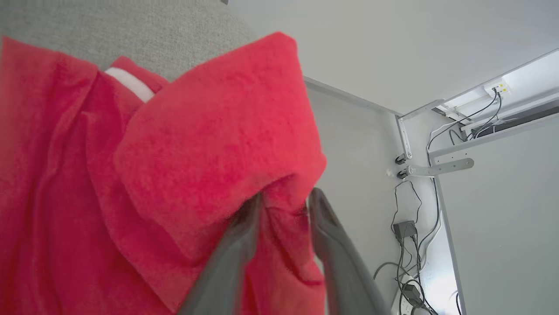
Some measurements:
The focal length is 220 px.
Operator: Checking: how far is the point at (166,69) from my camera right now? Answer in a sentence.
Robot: The point at (166,69) lies at roughly 21.9 centimeters from the camera.
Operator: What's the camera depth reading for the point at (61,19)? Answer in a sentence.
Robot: The point at (61,19) appears at a camera distance of 17.4 centimeters.
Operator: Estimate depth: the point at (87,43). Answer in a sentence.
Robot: The camera sees the point at (87,43) at a depth of 18.0 centimeters.
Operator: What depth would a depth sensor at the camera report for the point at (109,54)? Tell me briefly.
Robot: The point at (109,54) is at a depth of 18.9 centimeters.
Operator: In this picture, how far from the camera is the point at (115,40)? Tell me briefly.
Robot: The depth at the point at (115,40) is 19.7 centimeters.
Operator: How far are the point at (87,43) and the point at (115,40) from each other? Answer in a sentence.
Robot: Measured in 3D, the distance from the point at (87,43) to the point at (115,40) is 2.4 centimeters.
